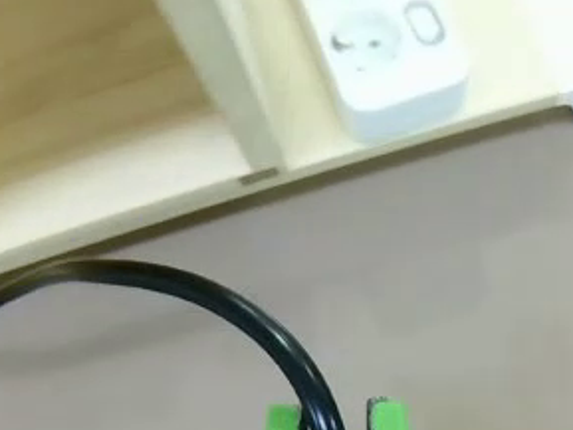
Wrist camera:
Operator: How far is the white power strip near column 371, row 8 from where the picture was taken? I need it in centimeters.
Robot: 37.5cm.
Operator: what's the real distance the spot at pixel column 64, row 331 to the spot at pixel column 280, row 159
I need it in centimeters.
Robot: 18.4cm.
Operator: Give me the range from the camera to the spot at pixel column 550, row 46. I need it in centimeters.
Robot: 39.2cm.
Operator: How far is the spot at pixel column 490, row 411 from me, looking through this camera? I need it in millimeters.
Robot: 385mm.
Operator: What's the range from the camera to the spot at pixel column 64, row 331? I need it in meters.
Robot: 0.438m.
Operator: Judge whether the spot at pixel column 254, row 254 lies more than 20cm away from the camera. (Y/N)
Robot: Y.
